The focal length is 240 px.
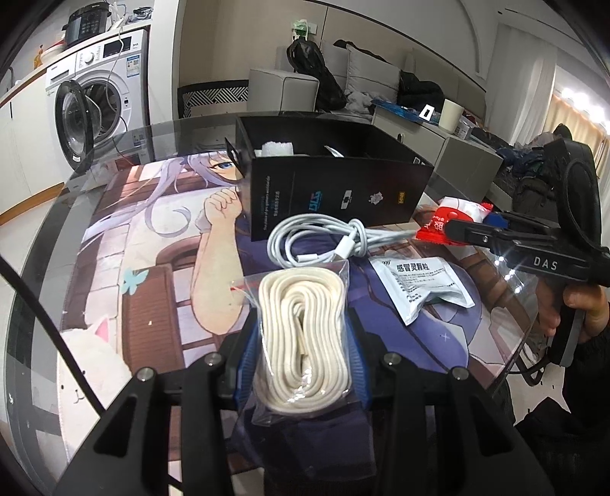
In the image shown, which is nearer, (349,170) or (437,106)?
(349,170)

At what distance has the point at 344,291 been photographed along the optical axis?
130 mm

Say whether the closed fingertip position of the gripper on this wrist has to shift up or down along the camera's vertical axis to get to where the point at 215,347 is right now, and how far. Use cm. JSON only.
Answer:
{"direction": "down", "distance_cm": 2.2}

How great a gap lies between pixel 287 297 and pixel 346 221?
11.5cm

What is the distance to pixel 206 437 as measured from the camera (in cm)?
4.2

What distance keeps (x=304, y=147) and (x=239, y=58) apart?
5.320ft

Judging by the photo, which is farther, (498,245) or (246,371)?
(498,245)

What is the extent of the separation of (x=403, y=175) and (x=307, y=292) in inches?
5.66

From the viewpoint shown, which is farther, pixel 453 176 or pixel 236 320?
pixel 453 176

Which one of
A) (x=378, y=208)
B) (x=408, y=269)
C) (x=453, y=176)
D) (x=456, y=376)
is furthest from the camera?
(x=453, y=176)

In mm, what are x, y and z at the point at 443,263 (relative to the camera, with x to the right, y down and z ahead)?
(134, 9, 196)

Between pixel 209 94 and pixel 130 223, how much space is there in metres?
1.65

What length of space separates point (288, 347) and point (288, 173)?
11.2 cm

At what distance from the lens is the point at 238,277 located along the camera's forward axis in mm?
164

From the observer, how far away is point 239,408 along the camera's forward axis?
66mm

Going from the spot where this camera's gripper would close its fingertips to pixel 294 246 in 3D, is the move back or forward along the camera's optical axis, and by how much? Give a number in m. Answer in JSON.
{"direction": "forward", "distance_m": 0.049}

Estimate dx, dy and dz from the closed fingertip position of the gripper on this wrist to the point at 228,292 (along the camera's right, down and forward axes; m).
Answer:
(-0.051, -0.008, 0.023)

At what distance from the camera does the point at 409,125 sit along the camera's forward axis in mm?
771

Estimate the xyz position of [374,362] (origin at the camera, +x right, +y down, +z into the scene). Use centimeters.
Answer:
(2.6, 4.0, 7.7)

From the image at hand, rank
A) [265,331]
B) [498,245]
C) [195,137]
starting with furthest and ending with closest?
[195,137], [498,245], [265,331]

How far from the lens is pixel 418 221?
25.2 centimetres

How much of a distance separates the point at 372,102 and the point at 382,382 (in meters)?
1.12

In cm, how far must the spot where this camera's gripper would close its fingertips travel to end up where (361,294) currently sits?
5.8

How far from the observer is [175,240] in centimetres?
17.8

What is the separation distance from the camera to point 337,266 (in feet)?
0.48

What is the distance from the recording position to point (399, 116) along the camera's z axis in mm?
803

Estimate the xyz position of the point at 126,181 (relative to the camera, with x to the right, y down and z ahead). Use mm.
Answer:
(-233, -96, 232)
